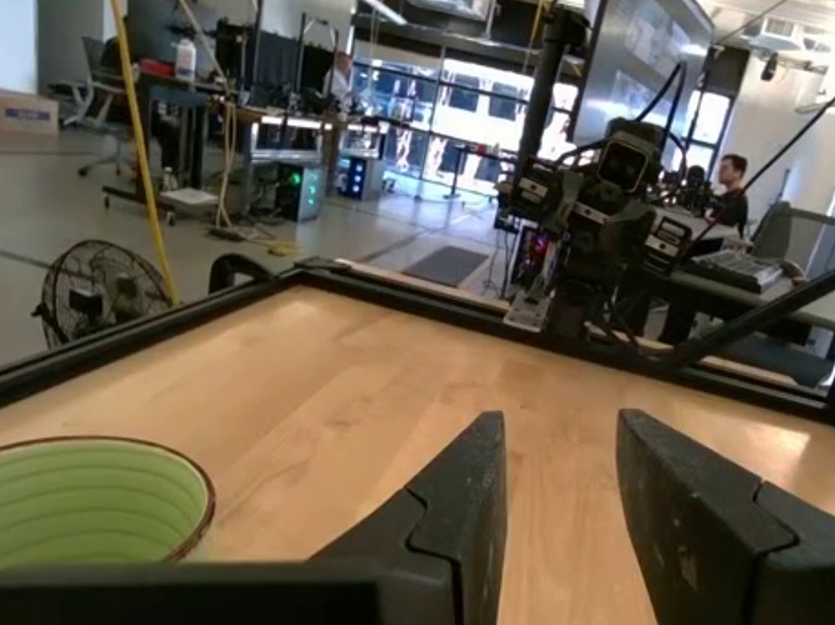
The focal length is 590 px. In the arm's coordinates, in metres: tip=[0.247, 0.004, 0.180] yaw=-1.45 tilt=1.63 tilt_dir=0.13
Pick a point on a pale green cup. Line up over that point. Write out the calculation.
Pale green cup: at (59, 500)
Going straight down, the gripper lands: below the picture
Error right in the picture: about -0.152 m
Error up in the picture: about 0.087 m
Picture right, in the arm's axes = (cos(yaw), sin(yaw)) = (cos(-1.45), sin(-1.45)) = (0.121, -0.993)
Picture up, in the arm's axes = (-sin(yaw), cos(yaw)) = (0.993, 0.121)
Move = error right * picture right + error up * picture up = -0.152 * (0.121, -0.993) + 0.087 * (0.993, 0.121) = (0.068, 0.161) m
Goal = tip + move = (0.247, 0.004) + (0.068, 0.161) = (0.315, 0.165) m
Length of the move = sqrt(0.068^2 + 0.161^2) = 0.175 m
Lined up to begin with (within 0.02 m)? 0.175 >= 0.02, so no
